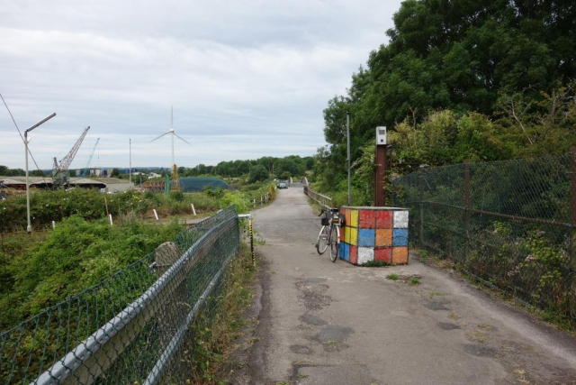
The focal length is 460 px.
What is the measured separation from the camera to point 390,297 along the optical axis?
697 cm

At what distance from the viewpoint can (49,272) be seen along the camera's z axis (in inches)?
449

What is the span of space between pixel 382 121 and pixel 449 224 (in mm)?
15263

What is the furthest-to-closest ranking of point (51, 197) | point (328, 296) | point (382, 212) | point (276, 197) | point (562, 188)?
point (276, 197) > point (51, 197) > point (382, 212) > point (328, 296) > point (562, 188)

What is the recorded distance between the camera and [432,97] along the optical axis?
2127cm

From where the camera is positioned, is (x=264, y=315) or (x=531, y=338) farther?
(x=264, y=315)

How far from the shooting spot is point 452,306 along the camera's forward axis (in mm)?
6438

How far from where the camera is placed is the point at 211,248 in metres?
5.86

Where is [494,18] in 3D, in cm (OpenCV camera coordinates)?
(1015, -854, 2238)

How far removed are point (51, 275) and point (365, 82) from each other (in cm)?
3402

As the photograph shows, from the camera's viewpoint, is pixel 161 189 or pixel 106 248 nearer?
pixel 106 248

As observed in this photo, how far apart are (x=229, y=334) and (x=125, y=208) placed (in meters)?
25.8

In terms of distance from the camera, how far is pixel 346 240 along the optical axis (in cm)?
1011

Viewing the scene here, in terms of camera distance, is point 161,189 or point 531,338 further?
point 161,189

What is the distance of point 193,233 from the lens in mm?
5059

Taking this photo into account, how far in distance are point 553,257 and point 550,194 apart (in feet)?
2.65

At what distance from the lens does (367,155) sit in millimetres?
14625

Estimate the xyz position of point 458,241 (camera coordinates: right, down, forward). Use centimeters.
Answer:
(327, 93, 873)

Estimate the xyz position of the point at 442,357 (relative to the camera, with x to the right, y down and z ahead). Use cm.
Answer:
(156, 166, 459)

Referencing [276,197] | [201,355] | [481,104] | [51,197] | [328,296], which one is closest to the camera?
[201,355]

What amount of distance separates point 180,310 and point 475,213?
5867mm

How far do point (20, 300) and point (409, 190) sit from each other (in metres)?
10.1

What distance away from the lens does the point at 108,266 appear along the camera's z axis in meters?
9.52
